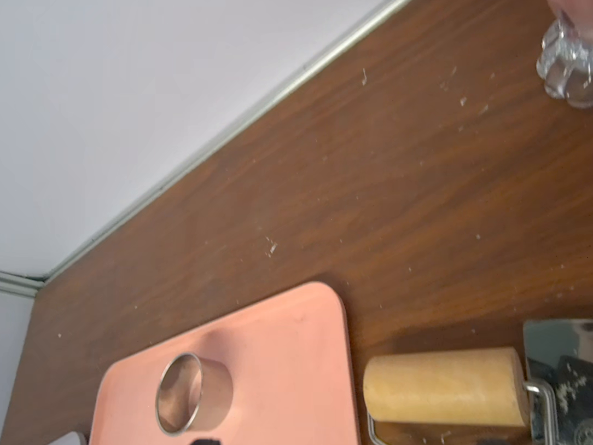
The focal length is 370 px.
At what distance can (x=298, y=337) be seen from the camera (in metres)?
0.336

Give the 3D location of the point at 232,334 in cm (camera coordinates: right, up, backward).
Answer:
(-6.6, -11.4, -39.5)

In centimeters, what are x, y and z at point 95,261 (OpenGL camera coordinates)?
(-35.5, -6.8, -69.1)

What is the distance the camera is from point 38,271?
820 mm

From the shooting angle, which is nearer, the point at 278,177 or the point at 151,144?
the point at 278,177

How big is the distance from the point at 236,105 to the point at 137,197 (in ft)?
0.838

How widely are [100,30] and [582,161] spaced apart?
0.480 meters

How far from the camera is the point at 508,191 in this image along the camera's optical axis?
26.7cm

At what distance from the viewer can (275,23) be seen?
0.445 metres

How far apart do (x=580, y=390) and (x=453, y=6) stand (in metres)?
0.349

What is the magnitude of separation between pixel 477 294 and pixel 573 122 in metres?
0.137

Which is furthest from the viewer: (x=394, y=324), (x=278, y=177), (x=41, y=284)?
(x=41, y=284)

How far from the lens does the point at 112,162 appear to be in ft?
1.983

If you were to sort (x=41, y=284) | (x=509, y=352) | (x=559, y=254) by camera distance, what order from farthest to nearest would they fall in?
1. (x=41, y=284)
2. (x=559, y=254)
3. (x=509, y=352)

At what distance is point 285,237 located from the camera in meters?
0.402

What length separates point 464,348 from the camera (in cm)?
24.3

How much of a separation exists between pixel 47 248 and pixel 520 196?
2.693ft

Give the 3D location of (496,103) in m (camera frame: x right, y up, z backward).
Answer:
(0.170, 0.093, -0.304)

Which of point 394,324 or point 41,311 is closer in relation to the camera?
point 394,324

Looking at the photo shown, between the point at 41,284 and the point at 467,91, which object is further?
the point at 41,284

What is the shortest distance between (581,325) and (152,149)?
0.568 metres

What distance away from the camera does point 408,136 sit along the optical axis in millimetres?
348

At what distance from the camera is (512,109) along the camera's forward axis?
291mm
